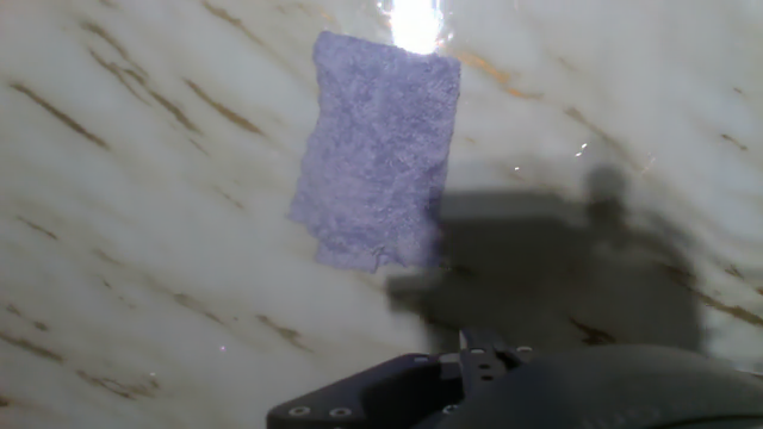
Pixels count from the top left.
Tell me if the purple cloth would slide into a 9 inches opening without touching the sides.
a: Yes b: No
a
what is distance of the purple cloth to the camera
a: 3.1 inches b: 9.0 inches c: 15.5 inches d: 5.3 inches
c
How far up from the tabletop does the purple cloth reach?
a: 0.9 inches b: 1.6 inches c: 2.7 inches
b
